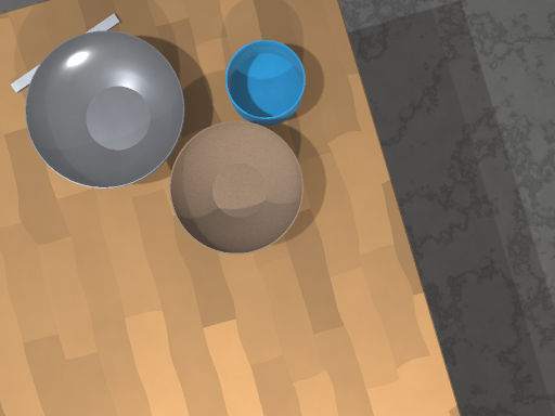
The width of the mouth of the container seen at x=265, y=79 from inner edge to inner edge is 8.2 cm.
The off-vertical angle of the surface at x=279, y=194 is 51 deg.
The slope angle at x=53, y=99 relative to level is 37 deg.
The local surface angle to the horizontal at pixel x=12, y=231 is 0 deg.
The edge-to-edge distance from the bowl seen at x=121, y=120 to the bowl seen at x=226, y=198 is 0.8 cm.
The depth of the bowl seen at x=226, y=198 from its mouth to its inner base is 4.2 cm.
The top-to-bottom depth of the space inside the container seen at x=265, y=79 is 3.4 cm.
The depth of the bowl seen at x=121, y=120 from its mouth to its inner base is 4.2 cm.
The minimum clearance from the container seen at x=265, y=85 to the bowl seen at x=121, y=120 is 4.7 cm.
